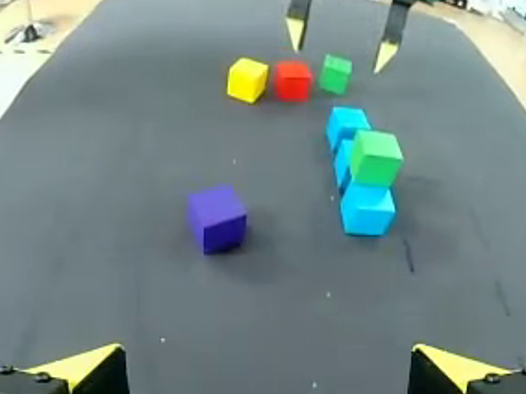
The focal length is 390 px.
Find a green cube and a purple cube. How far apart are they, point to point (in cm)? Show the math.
Green cube: at (375, 163), depth ≈ 26.9 cm
Purple cube: at (215, 209), depth ≈ 24.7 cm
Gap across the image ≈ 11.3 cm
Depth gap = 26.9 - 24.7 = 2.2 cm
Straight-line distance = √(gap across the image² + depth gap²) = √(11.3² + 2.2²) = 11.5 cm
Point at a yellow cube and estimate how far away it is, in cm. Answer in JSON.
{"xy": [247, 74], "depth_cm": 35.9}
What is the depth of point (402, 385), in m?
0.222
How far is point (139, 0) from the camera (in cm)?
51.9
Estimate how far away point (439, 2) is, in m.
3.618
